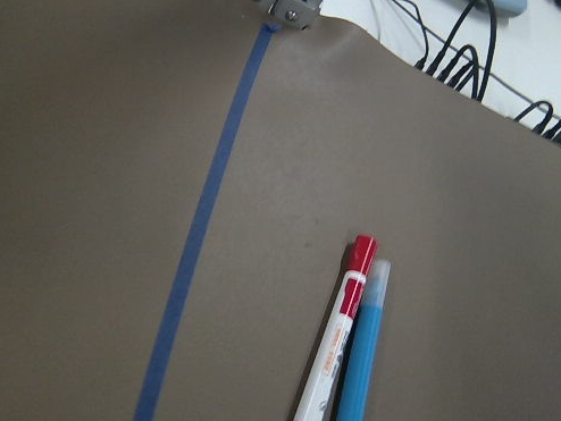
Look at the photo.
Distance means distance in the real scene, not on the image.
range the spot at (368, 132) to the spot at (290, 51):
9.0 centimetres
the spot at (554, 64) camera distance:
79.4 centimetres
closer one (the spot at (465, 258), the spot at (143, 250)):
the spot at (143, 250)
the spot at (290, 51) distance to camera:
42.2 centimetres
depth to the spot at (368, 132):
42.7 centimetres
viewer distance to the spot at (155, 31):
37.5 centimetres
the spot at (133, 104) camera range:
34.6 centimetres
